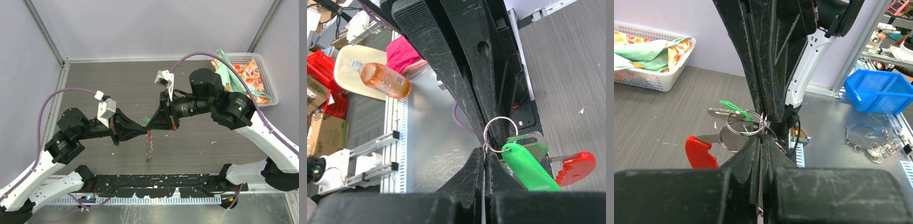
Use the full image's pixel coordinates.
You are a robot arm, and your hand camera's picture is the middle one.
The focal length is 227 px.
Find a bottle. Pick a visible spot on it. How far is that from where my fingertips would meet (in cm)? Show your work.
Where the fingertips would meet: pixel (485, 156), depth ~ 14.9 cm
Bottle: pixel (381, 79), depth ~ 75.2 cm
Ahead = object depth - fingertip depth = 75.2 - 14.9 = 60.3 cm
Right of the fingertips ~ -35.7 cm
Down from the fingertips ~ -18.0 cm
Distance = sqrt(ahead**2 + right**2 + down**2) = sqrt(60.3**2 + (-35.7)**2 + (-18.0)**2) = 72.4 cm
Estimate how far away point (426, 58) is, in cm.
14.6
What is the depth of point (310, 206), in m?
0.767
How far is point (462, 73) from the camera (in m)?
0.149
